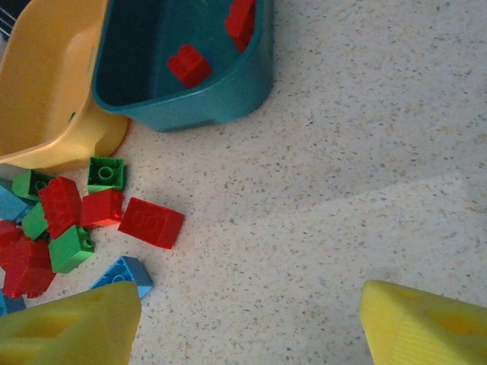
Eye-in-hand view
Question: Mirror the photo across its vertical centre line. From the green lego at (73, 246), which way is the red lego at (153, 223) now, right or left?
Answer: left

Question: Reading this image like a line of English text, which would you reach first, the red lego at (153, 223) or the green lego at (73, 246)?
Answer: the green lego

